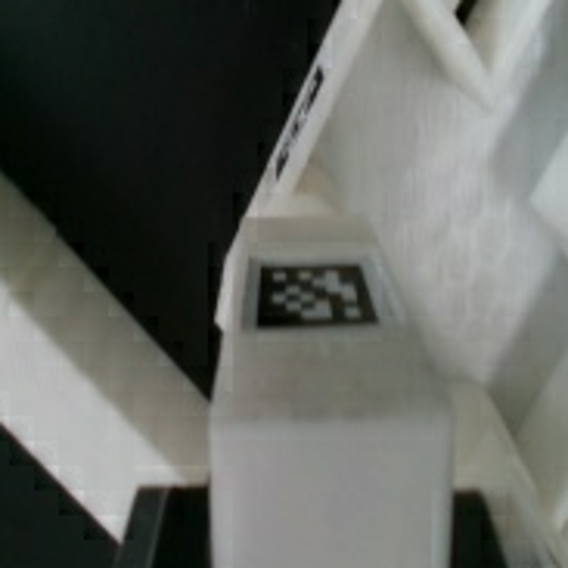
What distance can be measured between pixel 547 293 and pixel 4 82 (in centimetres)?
17.0

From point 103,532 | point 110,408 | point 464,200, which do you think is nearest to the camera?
point 110,408

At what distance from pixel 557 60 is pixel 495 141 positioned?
21 millimetres

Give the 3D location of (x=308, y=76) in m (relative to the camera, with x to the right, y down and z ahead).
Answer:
(0.007, -0.034, 0.141)

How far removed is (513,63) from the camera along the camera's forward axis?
0.12 m

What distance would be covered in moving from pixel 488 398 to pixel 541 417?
0.02m

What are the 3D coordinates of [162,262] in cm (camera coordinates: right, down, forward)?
(-3.8, -0.4, 15.4)

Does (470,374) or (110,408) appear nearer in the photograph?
(110,408)

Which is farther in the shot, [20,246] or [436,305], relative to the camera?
[436,305]

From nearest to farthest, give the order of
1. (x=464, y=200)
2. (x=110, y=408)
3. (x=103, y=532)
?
(x=110, y=408)
(x=464, y=200)
(x=103, y=532)

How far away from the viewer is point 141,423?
0.439 ft

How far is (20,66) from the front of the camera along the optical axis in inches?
5.59

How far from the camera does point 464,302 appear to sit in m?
0.16

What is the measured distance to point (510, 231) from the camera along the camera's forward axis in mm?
154

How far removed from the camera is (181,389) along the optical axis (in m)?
0.16

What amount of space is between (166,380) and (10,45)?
0.231 ft

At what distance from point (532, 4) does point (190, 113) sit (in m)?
0.09

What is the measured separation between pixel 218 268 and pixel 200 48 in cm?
3.8

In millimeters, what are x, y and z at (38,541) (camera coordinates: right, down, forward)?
(-86, 51, 174)

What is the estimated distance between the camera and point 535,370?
16.3 centimetres

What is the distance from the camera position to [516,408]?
0.543 ft

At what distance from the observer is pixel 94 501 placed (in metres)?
0.13

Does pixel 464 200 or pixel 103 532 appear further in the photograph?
pixel 103 532
